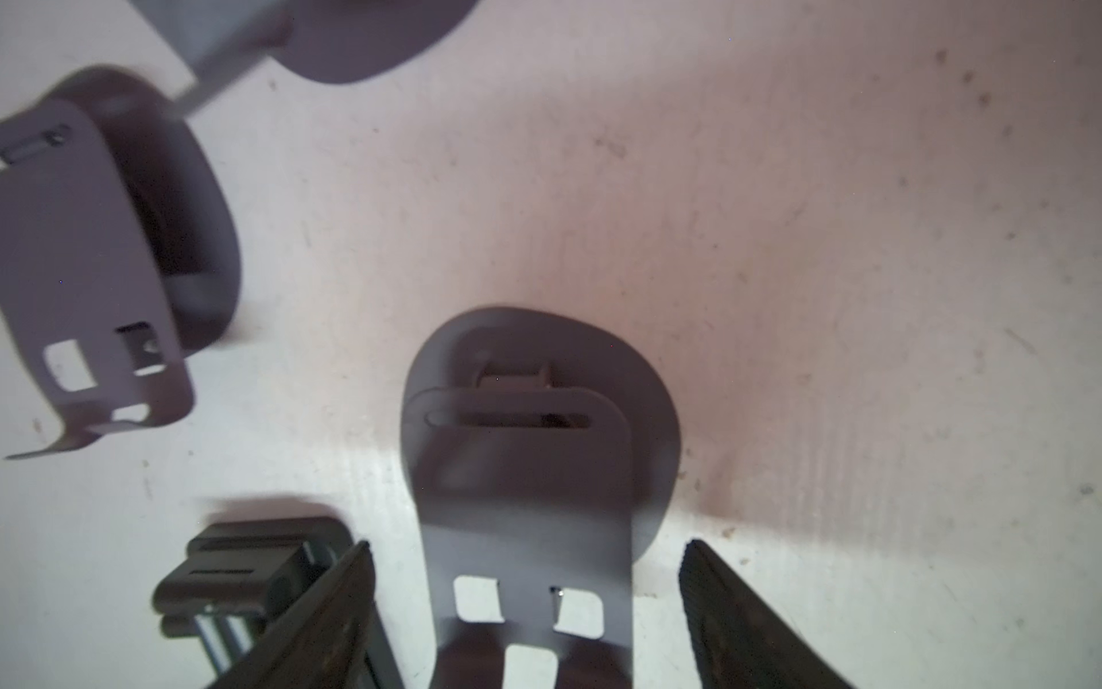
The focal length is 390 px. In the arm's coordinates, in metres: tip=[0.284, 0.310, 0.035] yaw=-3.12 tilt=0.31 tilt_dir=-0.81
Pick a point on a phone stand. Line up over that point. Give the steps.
Phone stand: pixel (518, 477)
Where the gripper would land: (541, 539)
Gap right in the picture ≈ -0.006 m
Gap up in the picture ≈ 0.017 m
Picture right, in the arm's axes = (cos(yaw), sin(yaw)) = (cos(-3.12), sin(-3.12)) = (-1.000, -0.022)
Picture up, in the arm's axes = (-sin(yaw), cos(yaw)) = (0.022, -1.000)
Move = gap right × picture right + gap up × picture up = -0.006 × (-1.000, -0.022) + 0.017 × (0.022, -1.000) = (0.006, -0.017) m
Goal = tip + move = (0.284, 0.310) + (0.006, -0.017) = (0.290, 0.293) m
Distance to move = √(0.006² + (-0.017)²) = 0.018 m
Lined up to begin with (within 0.02 m)? 0.018 < 0.02, so yes
